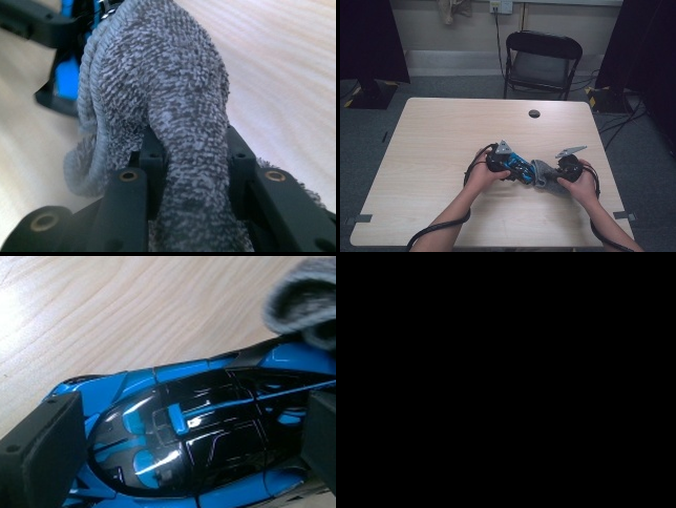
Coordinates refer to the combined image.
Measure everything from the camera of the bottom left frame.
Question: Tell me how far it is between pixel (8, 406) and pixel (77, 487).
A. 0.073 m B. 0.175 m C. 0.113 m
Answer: A

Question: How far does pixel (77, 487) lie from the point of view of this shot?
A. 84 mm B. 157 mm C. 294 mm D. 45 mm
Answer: A

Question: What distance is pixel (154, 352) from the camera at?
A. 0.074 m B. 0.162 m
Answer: B

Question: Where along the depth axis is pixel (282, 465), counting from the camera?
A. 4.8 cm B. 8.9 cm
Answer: B

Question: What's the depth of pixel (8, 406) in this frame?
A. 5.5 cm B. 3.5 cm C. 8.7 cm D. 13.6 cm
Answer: D

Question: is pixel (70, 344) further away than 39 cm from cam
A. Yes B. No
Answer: B

